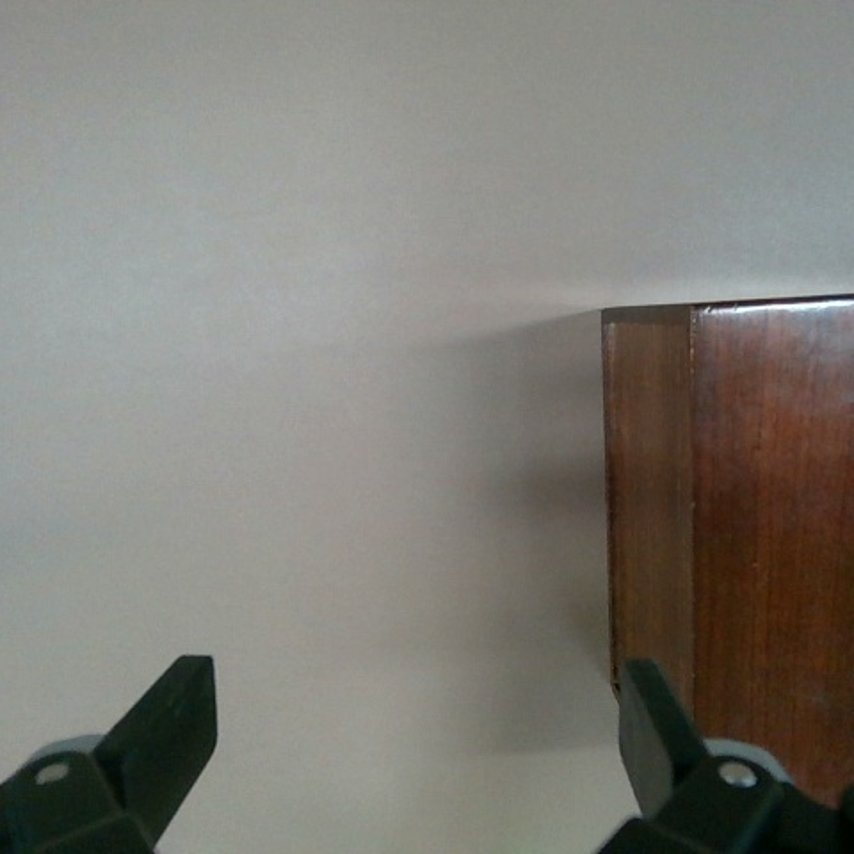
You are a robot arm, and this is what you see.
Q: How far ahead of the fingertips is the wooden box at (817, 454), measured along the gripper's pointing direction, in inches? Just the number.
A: 9.1
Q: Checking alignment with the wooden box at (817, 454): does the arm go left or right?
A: right
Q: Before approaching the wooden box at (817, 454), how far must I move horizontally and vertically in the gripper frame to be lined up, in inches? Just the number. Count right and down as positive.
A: (8.4, -1.2)
